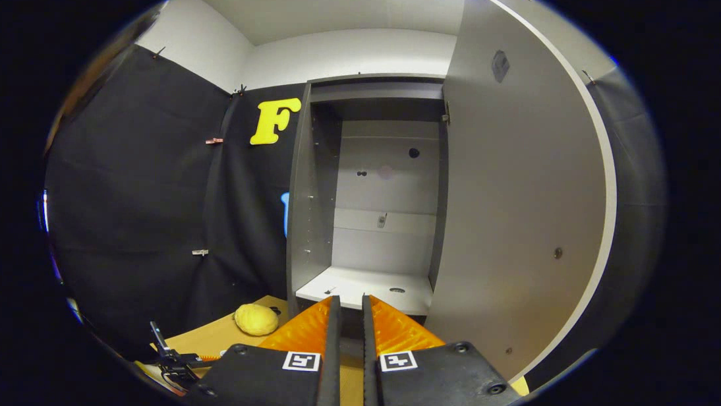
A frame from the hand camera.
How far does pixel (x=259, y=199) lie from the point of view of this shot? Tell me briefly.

Estimated at 967 millimetres.

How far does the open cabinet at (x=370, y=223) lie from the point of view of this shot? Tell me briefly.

Estimated at 694 millimetres.

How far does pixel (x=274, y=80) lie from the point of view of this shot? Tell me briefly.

Estimated at 1071 millimetres.

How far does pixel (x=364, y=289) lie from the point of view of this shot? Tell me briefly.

Estimated at 504 millimetres.

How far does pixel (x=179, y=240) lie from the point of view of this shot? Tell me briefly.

Estimated at 783 millimetres.

